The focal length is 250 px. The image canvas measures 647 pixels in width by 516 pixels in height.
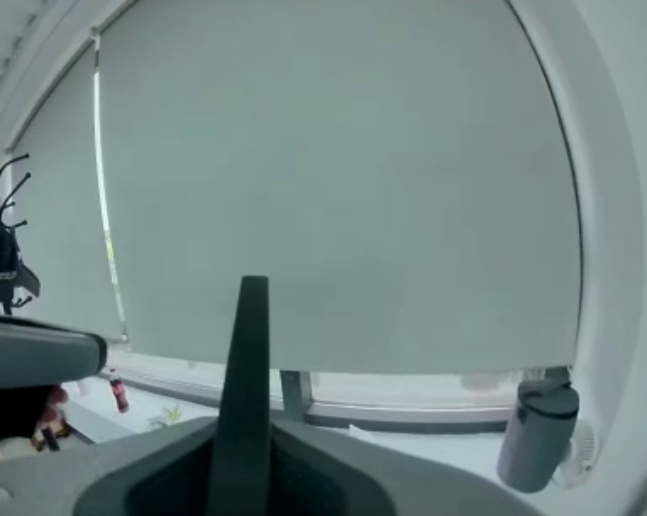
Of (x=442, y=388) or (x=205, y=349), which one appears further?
(x=442, y=388)

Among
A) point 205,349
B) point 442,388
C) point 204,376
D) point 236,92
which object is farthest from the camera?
point 204,376

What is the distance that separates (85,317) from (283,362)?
131.0cm

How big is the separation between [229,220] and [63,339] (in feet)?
2.598

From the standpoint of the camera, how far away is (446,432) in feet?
2.689

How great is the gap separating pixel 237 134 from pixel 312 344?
0.746 m

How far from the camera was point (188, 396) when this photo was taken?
1.054 metres

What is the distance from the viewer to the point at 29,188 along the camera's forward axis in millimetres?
1157

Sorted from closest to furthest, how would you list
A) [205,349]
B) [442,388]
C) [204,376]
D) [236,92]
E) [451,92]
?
[451,92]
[236,92]
[205,349]
[442,388]
[204,376]

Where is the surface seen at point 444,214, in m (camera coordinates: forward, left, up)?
(0.714, -0.333, 0.121)

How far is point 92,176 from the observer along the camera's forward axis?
0.971m

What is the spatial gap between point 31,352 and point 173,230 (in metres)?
0.942

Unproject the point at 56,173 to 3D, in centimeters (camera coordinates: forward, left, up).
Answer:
(104.7, 164.7, 63.0)

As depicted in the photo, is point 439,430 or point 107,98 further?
point 107,98

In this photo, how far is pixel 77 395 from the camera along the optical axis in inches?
37.68

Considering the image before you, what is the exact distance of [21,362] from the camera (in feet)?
0.197

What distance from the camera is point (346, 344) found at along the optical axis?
0.784m

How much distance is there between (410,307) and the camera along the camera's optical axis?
2.440 ft

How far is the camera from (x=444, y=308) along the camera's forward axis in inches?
28.58

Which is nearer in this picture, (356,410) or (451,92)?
(451,92)

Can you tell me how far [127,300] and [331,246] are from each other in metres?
0.987

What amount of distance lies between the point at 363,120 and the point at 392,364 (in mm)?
717

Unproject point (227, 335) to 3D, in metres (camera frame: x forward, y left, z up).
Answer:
(0.864, 0.343, -0.288)
